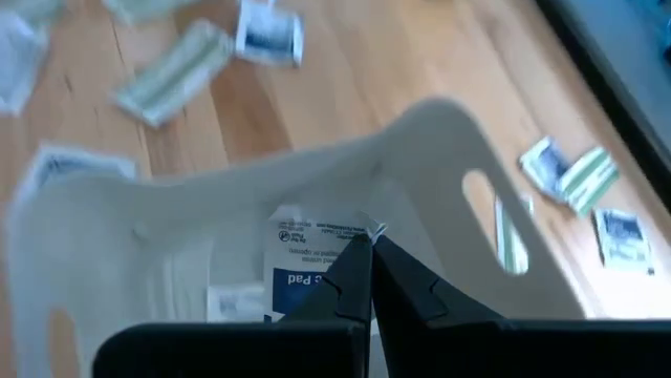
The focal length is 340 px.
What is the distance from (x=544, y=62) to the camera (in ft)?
1.15

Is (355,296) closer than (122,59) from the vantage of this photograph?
Yes

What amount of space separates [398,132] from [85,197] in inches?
5.83

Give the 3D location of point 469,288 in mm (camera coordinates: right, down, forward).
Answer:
(79, 61, 210)

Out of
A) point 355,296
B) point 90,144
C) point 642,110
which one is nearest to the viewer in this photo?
point 355,296

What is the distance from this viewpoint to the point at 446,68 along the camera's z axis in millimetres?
306

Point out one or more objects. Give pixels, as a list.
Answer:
- small pale packet [315,246]

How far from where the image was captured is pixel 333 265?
0.271 feet

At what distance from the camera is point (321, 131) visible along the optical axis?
0.25 metres

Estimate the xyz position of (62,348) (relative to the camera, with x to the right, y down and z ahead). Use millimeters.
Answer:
(-133, 76, 161)

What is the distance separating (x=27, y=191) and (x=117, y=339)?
0.673 feet

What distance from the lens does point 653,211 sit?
0.31m

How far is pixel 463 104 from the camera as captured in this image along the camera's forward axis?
11.60 inches

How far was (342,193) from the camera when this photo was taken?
0.23 meters

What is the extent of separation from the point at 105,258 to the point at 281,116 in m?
0.14

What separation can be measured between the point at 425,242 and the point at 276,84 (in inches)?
6.07

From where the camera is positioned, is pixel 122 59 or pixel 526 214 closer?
pixel 526 214

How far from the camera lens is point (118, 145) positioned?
203 millimetres
